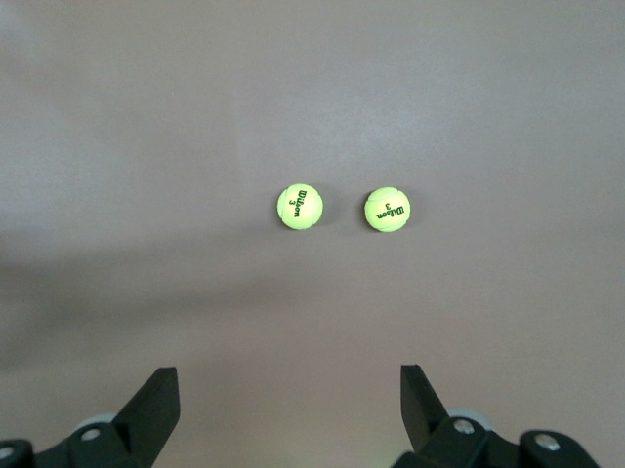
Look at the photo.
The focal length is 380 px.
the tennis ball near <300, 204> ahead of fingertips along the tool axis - 0.392m.
